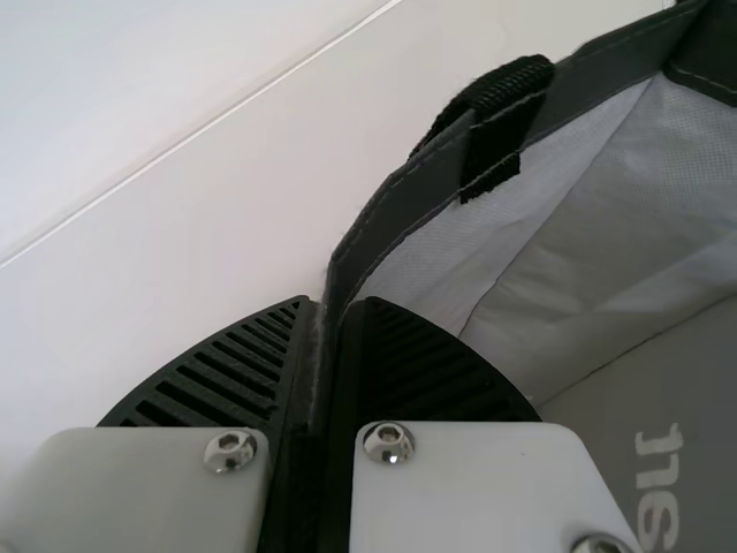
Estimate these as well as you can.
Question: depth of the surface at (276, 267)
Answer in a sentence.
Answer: The surface at (276, 267) has a depth from the camera of 43.6 centimetres.

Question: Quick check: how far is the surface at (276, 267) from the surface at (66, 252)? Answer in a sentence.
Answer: Measured point to point, the surface at (276, 267) and the surface at (66, 252) are 17.9 centimetres apart.

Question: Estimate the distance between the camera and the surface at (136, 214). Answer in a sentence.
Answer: In camera coordinates, the surface at (136, 214) has a depth of 37.1 centimetres.

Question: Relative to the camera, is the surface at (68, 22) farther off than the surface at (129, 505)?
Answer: yes

